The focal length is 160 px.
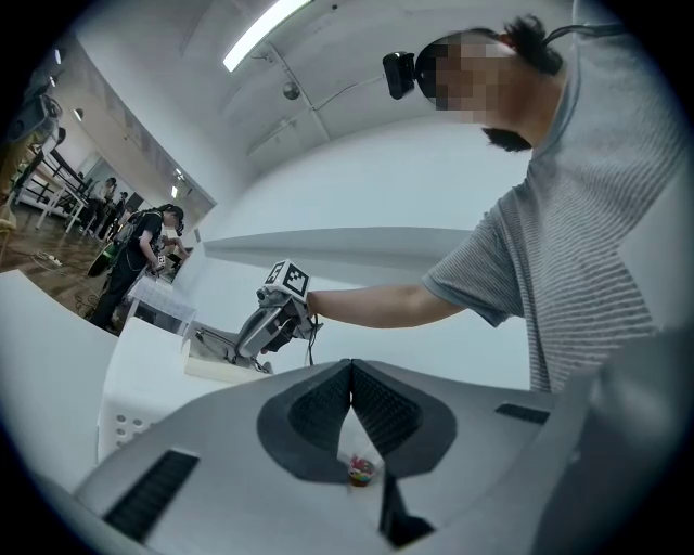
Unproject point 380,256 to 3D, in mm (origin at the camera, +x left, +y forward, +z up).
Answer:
(-138, 663, 87)

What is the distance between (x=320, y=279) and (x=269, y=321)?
489 millimetres

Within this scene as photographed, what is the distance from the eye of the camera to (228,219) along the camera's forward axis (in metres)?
1.702

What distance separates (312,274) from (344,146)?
4.310ft

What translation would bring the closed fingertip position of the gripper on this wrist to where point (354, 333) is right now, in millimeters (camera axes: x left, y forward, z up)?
(-18, 440, -141)

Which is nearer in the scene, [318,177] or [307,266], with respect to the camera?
[307,266]

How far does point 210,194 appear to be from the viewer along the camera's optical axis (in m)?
1.979

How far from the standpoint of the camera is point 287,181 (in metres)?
1.341

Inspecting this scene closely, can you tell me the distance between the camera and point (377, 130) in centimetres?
124.0

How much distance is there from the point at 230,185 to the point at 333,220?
2750 millimetres

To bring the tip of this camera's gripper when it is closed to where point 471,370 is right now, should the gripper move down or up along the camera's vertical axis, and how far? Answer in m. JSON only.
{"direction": "down", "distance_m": 0.196}

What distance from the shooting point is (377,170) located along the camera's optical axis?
2.495ft

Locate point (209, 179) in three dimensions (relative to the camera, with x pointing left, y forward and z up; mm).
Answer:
(2158, 1900, 1551)

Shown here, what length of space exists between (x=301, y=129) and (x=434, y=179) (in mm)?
2027

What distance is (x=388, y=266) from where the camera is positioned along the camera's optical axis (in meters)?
0.624

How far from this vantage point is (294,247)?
91.9 cm

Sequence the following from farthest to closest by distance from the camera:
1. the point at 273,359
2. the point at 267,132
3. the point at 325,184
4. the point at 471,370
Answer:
the point at 267,132 > the point at 325,184 > the point at 273,359 > the point at 471,370

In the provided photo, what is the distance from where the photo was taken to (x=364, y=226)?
559 millimetres

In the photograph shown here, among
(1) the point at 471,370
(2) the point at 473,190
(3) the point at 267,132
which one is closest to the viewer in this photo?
(1) the point at 471,370

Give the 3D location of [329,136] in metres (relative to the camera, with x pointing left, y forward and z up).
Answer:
(0.212, 1.609, 1.712)

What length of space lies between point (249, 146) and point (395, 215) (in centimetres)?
325.6

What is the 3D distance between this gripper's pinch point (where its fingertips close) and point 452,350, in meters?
0.431

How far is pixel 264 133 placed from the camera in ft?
6.278

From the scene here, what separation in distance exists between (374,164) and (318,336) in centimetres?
94.6

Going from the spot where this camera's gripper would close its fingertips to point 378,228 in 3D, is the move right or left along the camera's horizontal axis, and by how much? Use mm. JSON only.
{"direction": "right", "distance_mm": 101}

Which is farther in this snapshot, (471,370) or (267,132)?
(267,132)

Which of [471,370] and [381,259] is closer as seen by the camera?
[471,370]
